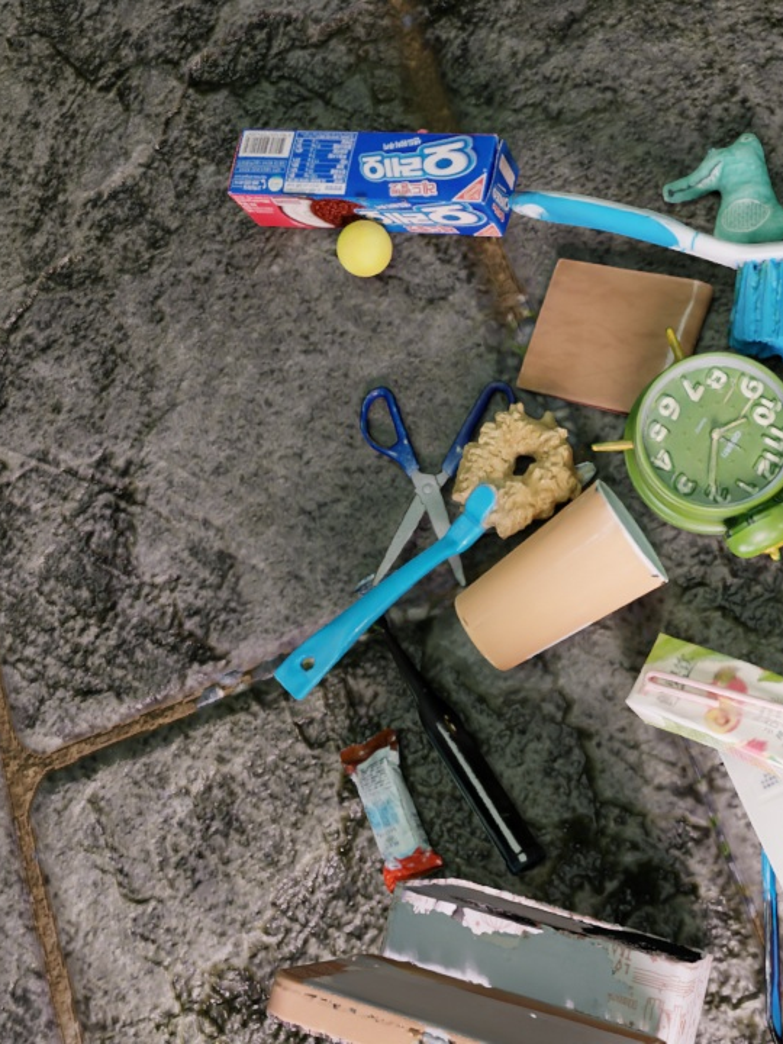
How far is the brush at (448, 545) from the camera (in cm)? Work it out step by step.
Opposite edges: (273, 674), (570, 451)
Actual size across the line of sight ≈ 23.9 cm
Apparent size = √((570 - 273)² + (674 - 451)²) = 371 px
Focal length ≈ 1330 px
Distance from the camera = focal length × actual size / apparent size = 1330 × 23.9 / 371 = 85.7 cm
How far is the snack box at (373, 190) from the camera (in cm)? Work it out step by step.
Opposite edges: (230, 173), (516, 188)
Actual size across the line of sight ≈ 21.0 cm
Apparent size = √((516 - 230)² + (188 - 173)²) = 286 px
Distance from the camera = focal length × actual size / apparent size = 1330 × 21.0 / 286 = 97.7 cm
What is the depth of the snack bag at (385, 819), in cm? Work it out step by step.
Opposite edges: (365, 741), (415, 877)
Actual size across the line of sight ≈ 9.5 cm
Apparent size = √((415 - 365)² + (877 - 741)²) = 145 px
Distance from the camera = focal length × actual size / apparent size = 1330 × 9.5 / 145 = 87.1 cm
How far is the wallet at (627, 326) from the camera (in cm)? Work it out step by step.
Opposite edges: (541, 306), (695, 347)
Actual size across the line of sight ≈ 10.9 cm
Apparent size = √((695 - 541)² + (347 - 306)²) = 159 px
Distance from the camera = focal length × actual size / apparent size = 1330 × 10.9 / 159 = 91.2 cm
